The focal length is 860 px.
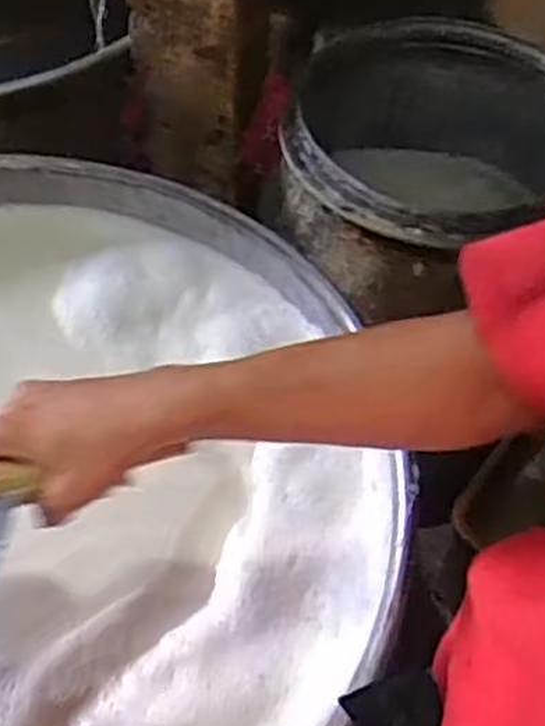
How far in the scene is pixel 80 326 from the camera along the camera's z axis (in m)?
0.908

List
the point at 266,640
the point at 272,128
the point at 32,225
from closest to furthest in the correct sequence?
the point at 266,640 < the point at 32,225 < the point at 272,128

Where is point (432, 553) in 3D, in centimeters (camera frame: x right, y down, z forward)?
(29.0, 34.5, 156.1)

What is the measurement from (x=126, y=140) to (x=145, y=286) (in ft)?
1.223

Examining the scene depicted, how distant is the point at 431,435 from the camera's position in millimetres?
509

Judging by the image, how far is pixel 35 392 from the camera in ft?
1.648

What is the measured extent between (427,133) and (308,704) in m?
0.985

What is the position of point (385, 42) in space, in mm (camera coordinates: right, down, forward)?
(163, -462, 1232)

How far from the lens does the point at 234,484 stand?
832 mm

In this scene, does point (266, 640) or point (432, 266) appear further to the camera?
point (432, 266)

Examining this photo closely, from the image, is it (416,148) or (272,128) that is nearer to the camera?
(272,128)

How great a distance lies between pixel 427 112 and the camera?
4.426 feet

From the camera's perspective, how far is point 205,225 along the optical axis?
3.132 ft

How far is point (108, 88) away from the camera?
3.787ft

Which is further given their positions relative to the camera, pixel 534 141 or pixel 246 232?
pixel 534 141

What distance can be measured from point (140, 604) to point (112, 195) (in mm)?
468

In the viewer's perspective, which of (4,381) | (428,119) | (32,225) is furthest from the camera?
(428,119)

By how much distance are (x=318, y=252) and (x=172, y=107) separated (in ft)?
0.982

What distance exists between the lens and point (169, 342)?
36.14 inches

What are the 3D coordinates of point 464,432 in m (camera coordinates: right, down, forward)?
(0.113, 0.041, 0.505)

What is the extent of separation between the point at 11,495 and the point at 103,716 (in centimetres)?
27.3

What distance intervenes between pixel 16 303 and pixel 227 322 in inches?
9.11

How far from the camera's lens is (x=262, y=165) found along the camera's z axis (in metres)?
1.182
